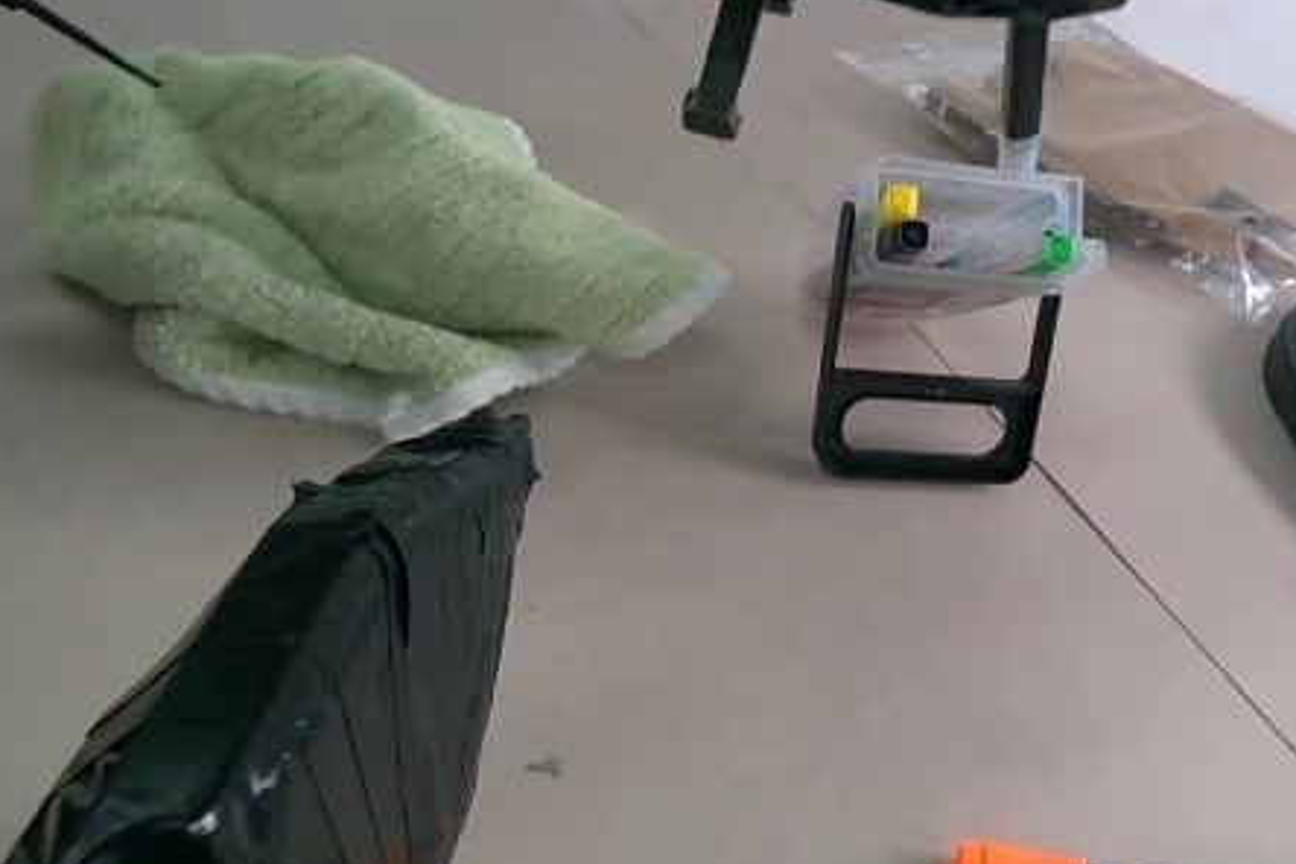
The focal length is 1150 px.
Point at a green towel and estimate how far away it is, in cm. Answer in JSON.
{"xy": [337, 243], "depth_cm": 36.7}
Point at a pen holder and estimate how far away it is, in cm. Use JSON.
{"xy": [845, 389], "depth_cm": 35.5}
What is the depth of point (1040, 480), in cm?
39.1
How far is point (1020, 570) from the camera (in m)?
0.354
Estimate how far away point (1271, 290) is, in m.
0.527
